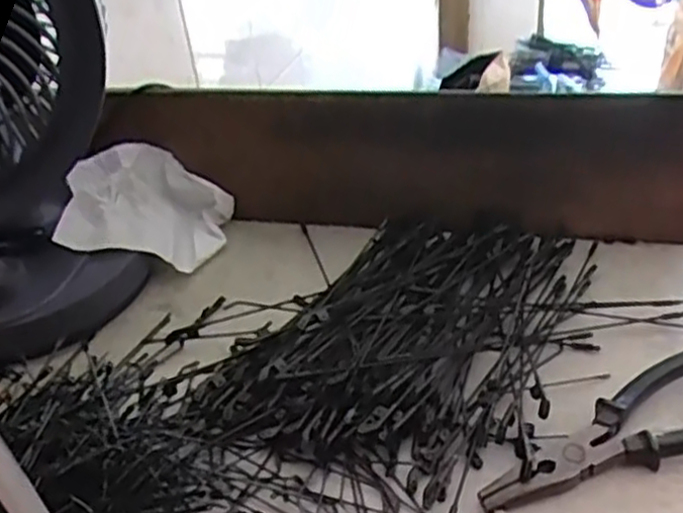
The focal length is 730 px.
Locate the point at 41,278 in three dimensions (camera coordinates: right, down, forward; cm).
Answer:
(-20.3, 1.5, 50.7)

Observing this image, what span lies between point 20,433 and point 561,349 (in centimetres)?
30.5

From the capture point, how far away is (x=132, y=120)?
0.600 m

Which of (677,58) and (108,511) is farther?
(677,58)

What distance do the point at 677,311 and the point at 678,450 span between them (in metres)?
0.113

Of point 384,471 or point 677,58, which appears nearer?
point 384,471

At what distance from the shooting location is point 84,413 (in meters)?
0.372

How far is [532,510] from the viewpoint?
14.19 inches

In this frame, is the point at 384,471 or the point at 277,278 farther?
the point at 277,278

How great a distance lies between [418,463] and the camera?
38.6 cm

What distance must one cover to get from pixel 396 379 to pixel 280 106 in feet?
0.787

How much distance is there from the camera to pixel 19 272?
51.1 cm

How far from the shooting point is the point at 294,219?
0.615 metres

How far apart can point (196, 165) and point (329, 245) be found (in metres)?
0.137

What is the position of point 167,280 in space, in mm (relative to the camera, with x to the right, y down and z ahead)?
(-130, 18, 553)

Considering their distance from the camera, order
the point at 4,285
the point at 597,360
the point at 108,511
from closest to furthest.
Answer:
the point at 108,511 → the point at 597,360 → the point at 4,285

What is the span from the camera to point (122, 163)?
1.894 ft

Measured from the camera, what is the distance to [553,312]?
18.15 inches

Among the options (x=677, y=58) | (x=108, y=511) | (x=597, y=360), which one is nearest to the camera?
(x=108, y=511)

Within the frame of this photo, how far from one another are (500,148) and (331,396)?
245 millimetres

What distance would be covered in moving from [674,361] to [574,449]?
90 mm

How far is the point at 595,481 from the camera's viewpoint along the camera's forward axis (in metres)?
0.372

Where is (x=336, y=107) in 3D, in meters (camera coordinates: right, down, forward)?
(-0.003, -0.110, 0.545)
